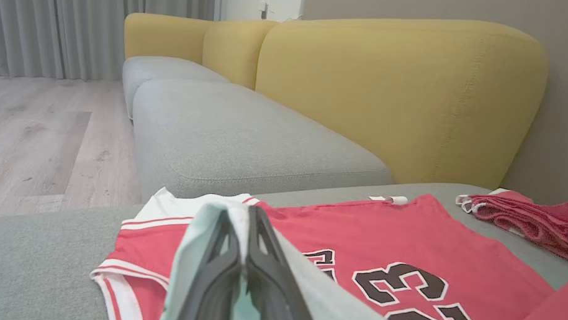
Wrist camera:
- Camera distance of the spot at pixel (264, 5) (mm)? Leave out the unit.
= 2239
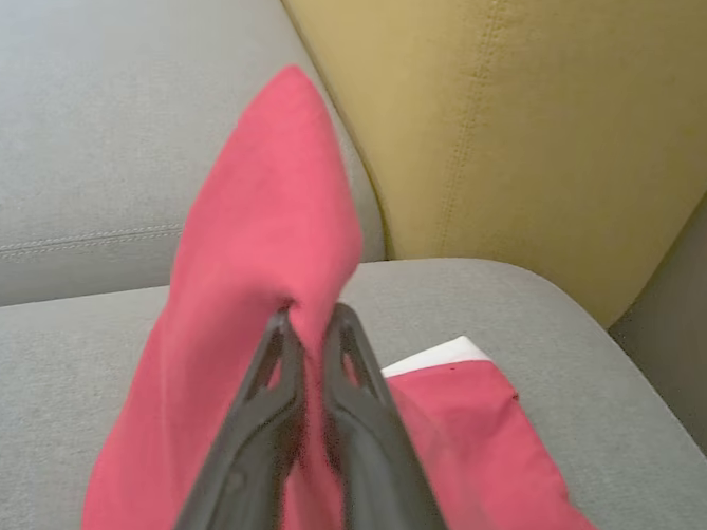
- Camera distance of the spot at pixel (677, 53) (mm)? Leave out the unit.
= 410
